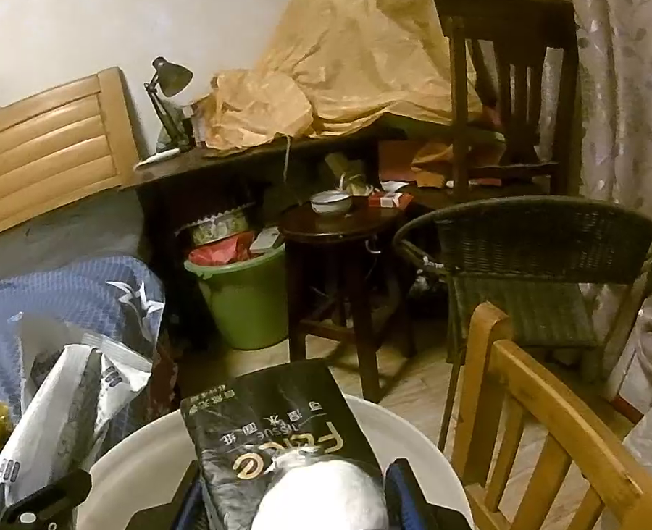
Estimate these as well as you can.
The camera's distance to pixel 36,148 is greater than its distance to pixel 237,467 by 4.9 ft.
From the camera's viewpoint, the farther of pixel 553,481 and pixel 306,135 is pixel 306,135.
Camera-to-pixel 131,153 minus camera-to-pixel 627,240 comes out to 3.9 ft.
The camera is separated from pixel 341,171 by 4.5 ft.
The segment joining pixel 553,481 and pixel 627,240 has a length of 1.4 ft.
